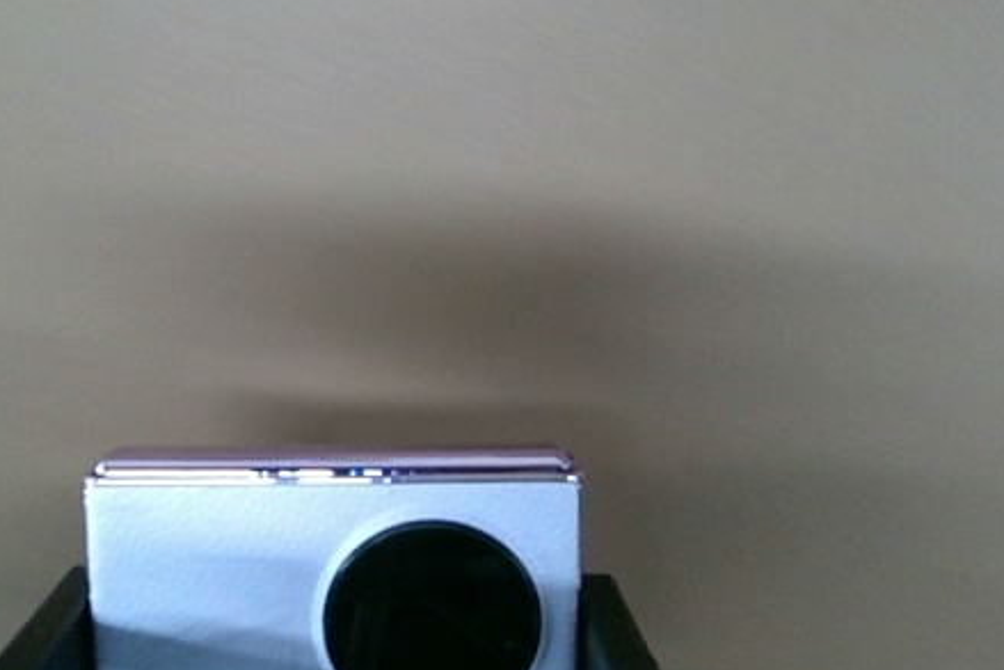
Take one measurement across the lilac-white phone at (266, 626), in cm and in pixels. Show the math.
Physical size ≈ 7.2 cm
Endpoints: (94, 626), (575, 626)
Size in the image = 575 - 94 = 481 px
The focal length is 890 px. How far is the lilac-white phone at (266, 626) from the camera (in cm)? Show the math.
Distance from the camera = focal length · physical size / size in the image = 890 · 7.2 / 481 = 13.3 cm
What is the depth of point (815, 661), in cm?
21.5
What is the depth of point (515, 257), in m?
0.20
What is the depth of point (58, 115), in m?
0.20
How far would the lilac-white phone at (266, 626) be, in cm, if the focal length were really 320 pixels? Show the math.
Distance from the camera = focal length · physical size / size in the image = 320 · 7.2 / 481 = 4.8 cm
